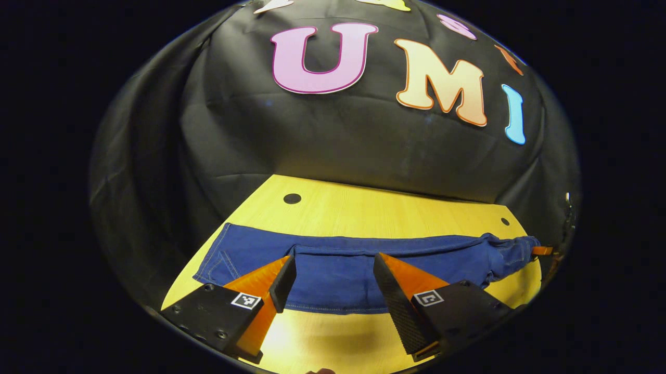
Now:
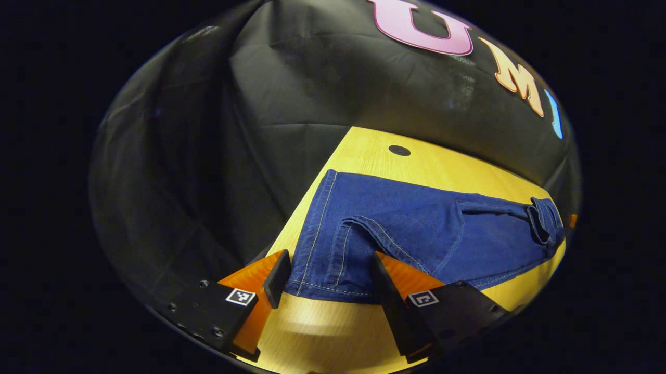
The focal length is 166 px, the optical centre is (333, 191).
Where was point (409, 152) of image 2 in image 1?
[299, 200]
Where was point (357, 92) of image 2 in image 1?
[265, 148]
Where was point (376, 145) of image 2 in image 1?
[276, 195]
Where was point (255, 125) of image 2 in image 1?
[205, 176]
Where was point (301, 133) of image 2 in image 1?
[236, 182]
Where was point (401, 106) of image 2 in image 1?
[300, 156]
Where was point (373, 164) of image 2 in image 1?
[260, 215]
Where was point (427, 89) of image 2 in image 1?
[318, 136]
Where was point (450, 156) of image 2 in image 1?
[349, 195]
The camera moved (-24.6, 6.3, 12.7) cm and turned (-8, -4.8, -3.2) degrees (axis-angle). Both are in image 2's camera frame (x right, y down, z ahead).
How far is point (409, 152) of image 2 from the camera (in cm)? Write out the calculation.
Match in image 1: (299, 200)
Lens distortion: too large to triangulate
Estimated depth ≈ 37.1 cm
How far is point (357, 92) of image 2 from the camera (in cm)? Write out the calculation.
Match in image 1: (265, 148)
Lens distortion: too large to triangulate
Estimated depth ≈ 38.3 cm
